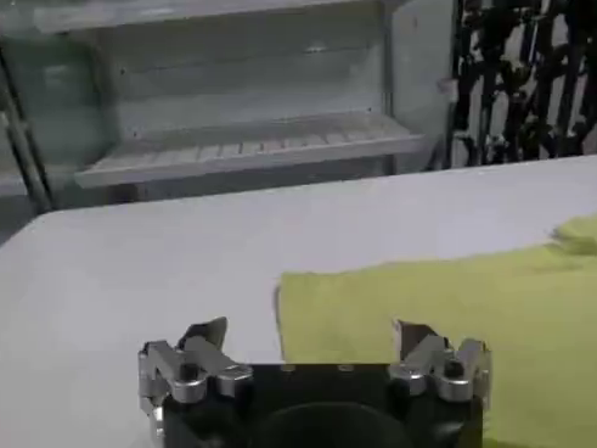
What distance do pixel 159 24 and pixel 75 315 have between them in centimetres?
112.4

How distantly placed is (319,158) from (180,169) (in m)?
0.352

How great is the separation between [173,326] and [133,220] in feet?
0.832

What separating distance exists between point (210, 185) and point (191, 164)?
370mm

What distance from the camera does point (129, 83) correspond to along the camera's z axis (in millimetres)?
1255

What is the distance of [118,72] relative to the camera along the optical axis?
4.064 ft

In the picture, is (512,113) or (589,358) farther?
(512,113)

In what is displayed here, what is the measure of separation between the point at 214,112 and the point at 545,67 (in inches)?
38.49

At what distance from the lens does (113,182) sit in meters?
1.006

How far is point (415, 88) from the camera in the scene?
1092mm

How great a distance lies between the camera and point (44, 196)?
897mm

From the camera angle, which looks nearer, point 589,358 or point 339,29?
point 589,358

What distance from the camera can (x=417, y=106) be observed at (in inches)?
42.66

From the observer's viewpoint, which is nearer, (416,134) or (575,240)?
(575,240)

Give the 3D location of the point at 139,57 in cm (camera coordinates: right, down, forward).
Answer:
(-49.6, -51.6, 123.1)

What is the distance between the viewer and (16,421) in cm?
24.0

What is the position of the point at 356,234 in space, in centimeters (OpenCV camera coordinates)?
(6.3, 1.1, 44.2)

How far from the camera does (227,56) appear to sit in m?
1.260

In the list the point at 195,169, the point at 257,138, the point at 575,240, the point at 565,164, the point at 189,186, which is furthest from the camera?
the point at 189,186

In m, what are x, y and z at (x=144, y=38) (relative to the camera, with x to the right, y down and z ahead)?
(-0.473, -0.566, 1.210)

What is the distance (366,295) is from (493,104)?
99.7 centimetres

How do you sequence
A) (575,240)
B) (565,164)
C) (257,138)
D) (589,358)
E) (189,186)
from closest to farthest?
(589,358) < (575,240) < (565,164) < (257,138) < (189,186)

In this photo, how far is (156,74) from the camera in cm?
125.5
